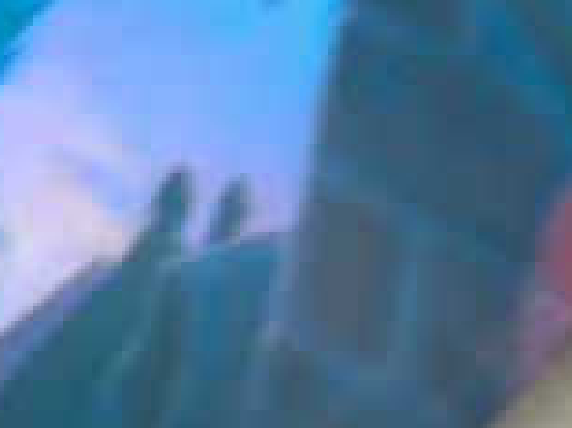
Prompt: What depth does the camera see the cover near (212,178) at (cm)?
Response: approximately 16.5 centimetres

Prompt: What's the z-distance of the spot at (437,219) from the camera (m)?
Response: approximately 0.157 metres

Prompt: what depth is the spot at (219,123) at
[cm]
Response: approximately 17.0 centimetres

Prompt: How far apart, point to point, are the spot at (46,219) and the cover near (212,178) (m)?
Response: approximately 0.036 metres

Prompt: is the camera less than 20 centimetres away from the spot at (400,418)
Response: yes

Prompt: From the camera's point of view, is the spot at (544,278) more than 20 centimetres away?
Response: no

